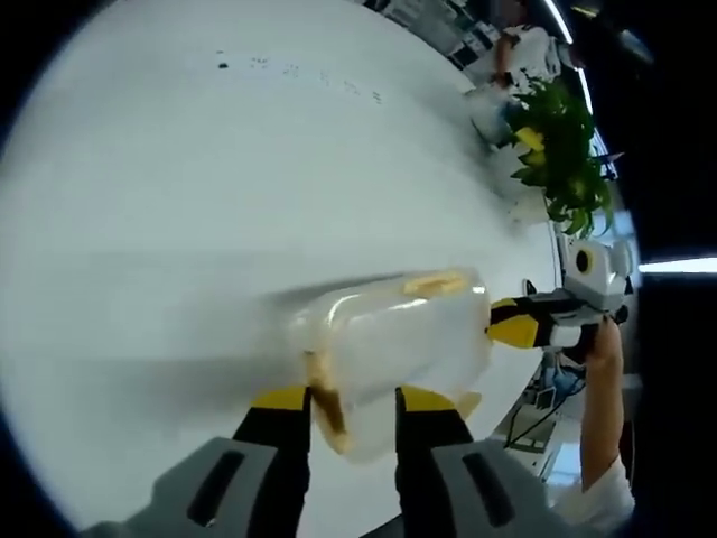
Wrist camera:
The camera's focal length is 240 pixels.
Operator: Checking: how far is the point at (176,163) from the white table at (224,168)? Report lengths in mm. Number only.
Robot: 44
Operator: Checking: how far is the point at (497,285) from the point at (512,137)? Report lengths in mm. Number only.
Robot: 352
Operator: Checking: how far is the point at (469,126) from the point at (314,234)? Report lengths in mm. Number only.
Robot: 541
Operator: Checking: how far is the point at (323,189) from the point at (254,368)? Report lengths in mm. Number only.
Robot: 160
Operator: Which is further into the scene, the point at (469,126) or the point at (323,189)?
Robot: point at (469,126)
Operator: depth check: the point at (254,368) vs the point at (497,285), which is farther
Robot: point at (497,285)
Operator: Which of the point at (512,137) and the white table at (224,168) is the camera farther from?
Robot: point at (512,137)
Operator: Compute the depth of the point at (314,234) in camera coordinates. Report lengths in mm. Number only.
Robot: 194
